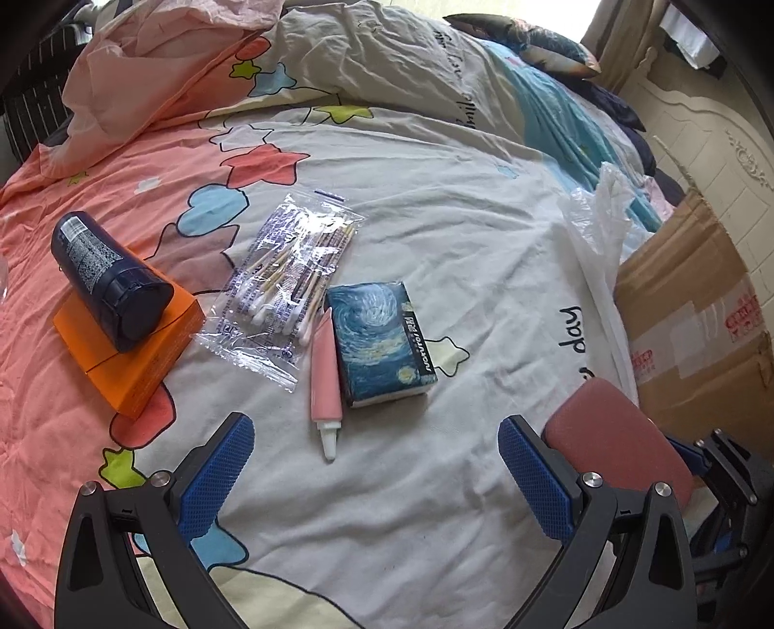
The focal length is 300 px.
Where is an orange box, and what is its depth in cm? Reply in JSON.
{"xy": [127, 379], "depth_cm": 11.1}
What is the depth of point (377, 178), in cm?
24.0
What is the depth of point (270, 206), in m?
0.205
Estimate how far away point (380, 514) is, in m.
0.130
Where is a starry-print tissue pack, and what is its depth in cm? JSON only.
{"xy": [385, 361], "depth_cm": 14.3}
